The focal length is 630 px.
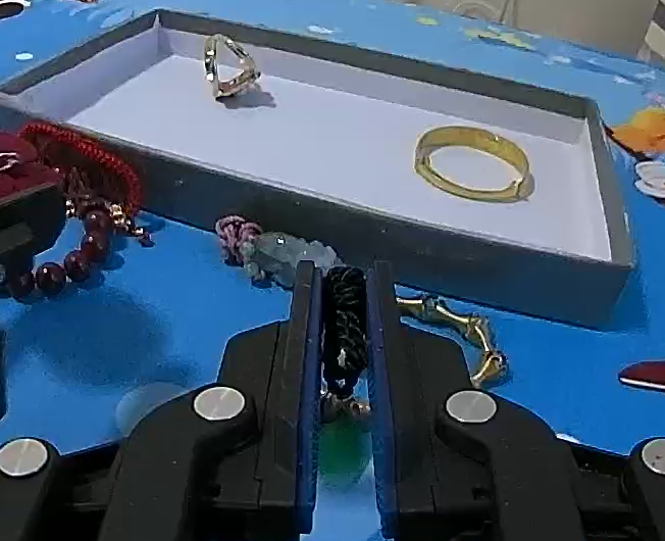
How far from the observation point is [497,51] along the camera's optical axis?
1.649 ft

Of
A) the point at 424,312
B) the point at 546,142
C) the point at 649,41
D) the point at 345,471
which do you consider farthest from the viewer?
the point at 649,41

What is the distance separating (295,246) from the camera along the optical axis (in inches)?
9.11

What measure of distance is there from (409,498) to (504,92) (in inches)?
13.02

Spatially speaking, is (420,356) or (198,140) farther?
(198,140)

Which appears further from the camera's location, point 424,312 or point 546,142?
point 546,142

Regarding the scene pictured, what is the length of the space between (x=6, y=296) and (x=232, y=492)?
7.07 inches

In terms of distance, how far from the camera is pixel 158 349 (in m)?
0.21

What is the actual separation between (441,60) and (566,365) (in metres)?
0.31

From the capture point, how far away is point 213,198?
24.5 cm

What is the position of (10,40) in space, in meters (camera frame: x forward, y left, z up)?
(0.399, 0.241, 0.159)

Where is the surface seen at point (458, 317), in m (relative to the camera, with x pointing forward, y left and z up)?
(0.226, -0.045, -0.018)

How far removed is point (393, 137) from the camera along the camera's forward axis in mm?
342

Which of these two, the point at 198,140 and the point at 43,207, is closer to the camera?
the point at 43,207

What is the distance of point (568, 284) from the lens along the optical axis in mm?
226

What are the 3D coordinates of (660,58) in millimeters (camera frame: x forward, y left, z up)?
(692, -422, 251)

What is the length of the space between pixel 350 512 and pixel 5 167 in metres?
0.14

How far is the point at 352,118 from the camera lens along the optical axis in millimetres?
354

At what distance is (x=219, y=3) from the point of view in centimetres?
50.4

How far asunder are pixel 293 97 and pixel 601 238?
200 millimetres

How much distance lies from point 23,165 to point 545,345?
0.19 meters

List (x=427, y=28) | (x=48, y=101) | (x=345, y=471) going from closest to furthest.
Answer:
(x=345, y=471)
(x=48, y=101)
(x=427, y=28)

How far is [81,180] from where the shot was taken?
0.812ft
